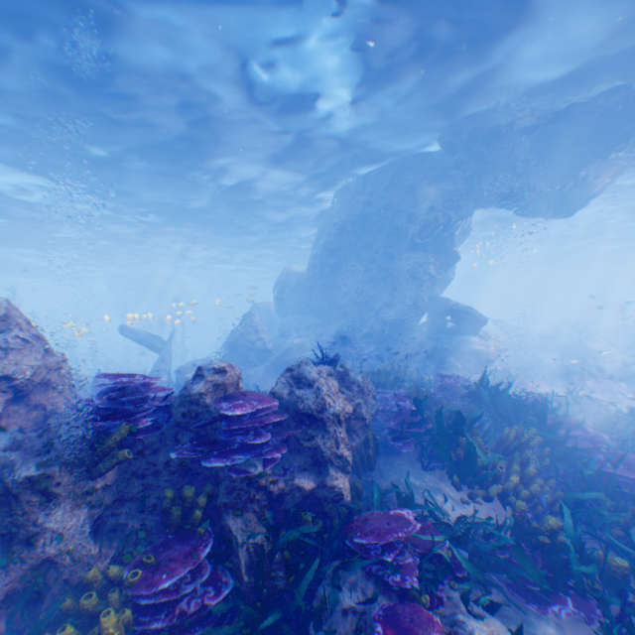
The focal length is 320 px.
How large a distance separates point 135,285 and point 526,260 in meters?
58.5

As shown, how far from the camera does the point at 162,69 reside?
34.5 feet

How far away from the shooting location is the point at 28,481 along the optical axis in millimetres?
3613

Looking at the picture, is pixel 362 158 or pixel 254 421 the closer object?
pixel 254 421

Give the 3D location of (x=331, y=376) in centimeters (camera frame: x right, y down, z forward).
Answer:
(27, 110, 593)

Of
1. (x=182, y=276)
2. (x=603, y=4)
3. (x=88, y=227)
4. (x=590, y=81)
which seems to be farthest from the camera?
(x=182, y=276)

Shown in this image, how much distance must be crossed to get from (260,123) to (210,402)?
1296 centimetres

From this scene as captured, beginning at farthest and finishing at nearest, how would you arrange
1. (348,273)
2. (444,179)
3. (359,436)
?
(348,273)
(444,179)
(359,436)

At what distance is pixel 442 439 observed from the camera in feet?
19.4

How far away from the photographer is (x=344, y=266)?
20.1 m

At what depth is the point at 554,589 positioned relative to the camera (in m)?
4.13

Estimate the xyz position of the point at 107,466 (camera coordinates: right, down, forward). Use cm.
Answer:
(-272, 193, 411)

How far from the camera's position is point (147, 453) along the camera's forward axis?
466 centimetres

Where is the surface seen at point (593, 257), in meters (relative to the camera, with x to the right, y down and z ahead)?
(43.46, -9.44, 49.94)

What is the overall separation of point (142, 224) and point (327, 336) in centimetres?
1839

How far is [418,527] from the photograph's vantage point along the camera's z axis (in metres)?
4.23

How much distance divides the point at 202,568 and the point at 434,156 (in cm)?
1832

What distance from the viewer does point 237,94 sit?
1179cm

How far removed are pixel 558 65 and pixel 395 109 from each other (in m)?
5.57

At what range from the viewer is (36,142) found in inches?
555

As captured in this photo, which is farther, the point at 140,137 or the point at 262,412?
the point at 140,137

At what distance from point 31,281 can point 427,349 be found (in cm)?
5910

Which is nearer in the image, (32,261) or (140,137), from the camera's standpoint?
(140,137)
